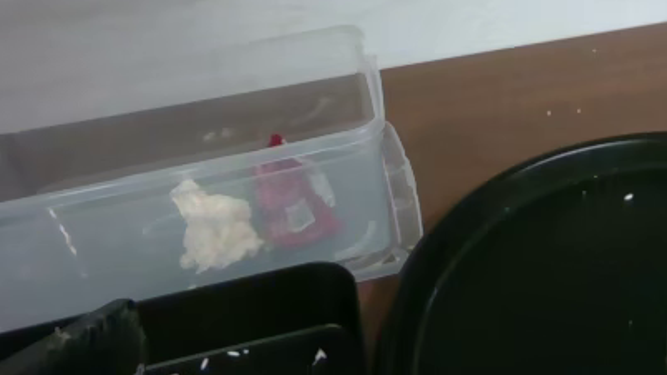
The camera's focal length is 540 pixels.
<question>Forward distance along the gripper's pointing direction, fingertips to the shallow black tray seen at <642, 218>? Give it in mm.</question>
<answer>219 mm.</answer>
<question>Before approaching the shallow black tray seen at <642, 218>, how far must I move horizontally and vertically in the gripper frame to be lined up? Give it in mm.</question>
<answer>Right by 151 mm; down by 129 mm.</answer>
